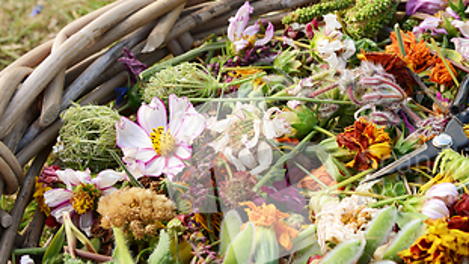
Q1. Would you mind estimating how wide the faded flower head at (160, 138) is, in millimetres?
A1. 50

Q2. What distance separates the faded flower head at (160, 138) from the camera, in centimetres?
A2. 44

